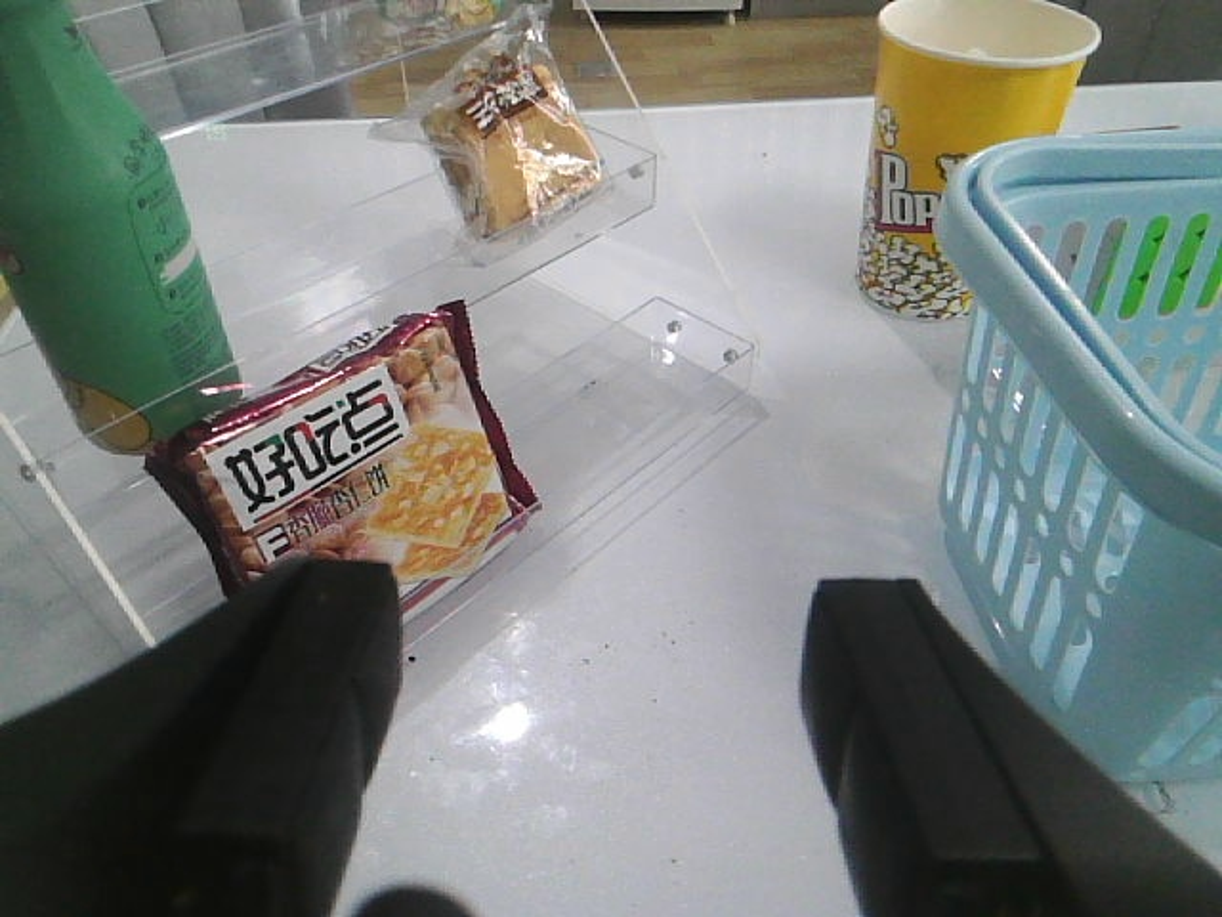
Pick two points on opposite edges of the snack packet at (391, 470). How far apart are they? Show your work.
Actual span ~ 13.9 cm
Edges: (215, 566), (494, 415)
Apparent span = sqrt((494 - 215)**2 + (566 - 415)**2) = 317 px
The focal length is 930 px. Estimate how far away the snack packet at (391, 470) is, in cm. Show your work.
Distance = focal length * actual span / apparent span = 930 * 13.9 / 317 = 40.8 cm
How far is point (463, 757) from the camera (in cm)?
38.6
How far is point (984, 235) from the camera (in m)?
0.343
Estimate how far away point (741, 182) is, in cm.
75.7
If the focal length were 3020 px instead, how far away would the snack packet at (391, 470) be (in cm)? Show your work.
Distance = focal length * actual span / apparent span = 3020 * 13.9 / 317 = 132.4 cm
